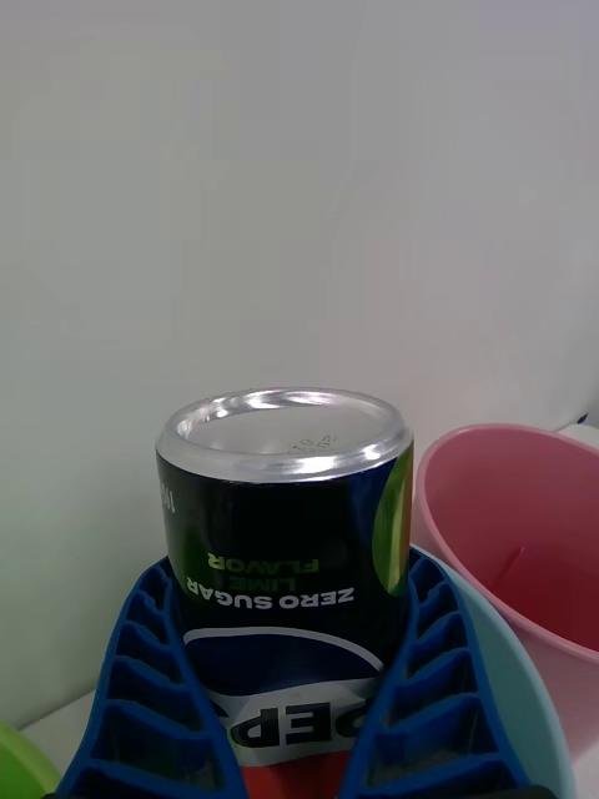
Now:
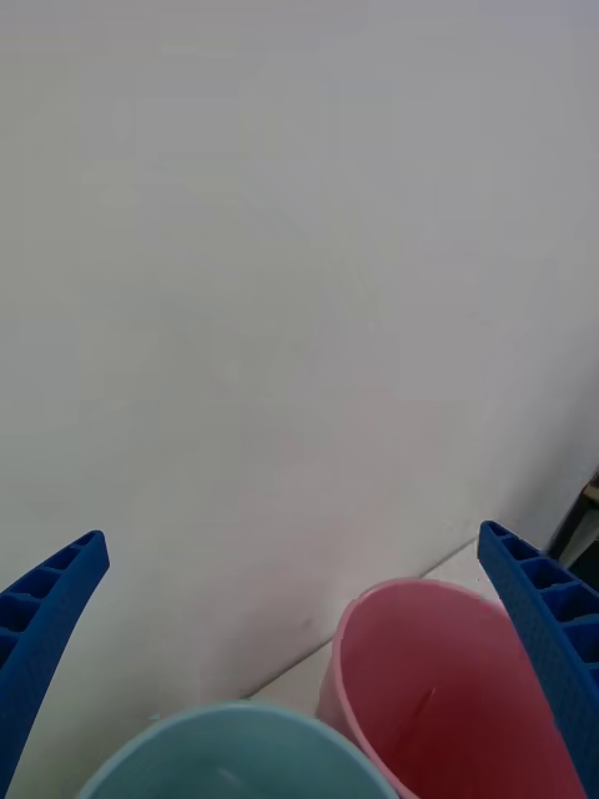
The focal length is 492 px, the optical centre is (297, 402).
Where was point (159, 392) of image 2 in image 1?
[215, 174]
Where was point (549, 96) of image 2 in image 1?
out of view
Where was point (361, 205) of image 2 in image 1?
out of view
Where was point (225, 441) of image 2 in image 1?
[293, 252]
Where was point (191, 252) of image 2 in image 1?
out of view
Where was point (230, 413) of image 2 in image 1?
[297, 216]
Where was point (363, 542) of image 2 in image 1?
[443, 406]
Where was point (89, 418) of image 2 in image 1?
[138, 197]
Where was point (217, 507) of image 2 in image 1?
[286, 336]
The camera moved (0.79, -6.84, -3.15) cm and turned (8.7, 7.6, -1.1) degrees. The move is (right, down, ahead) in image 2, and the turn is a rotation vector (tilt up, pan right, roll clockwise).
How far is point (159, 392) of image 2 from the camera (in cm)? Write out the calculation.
Match in image 1: (215, 174)
Lens distortion: small
Without the rotation = (215, 174) rotated by (-8.7, -7.6, 1.1) degrees = (156, 252)
Disparity in y = 252 − 392 = -140 px
Pixels from centre = 252 − 402 = -150 px
Depth = (focal length × move down − pixels from centre × move ahead) / disparity = (492 × (-6.84) − (-150) × (-3.15)) / (-140) = (-3365.28 − 472.5) / (-140) = -3837.78 / (-140) = 27.4 cm
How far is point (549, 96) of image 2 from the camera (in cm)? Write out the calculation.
Match in image 1: out of view, so can't triangulate
Estimated depth ≈ 37.9 cm
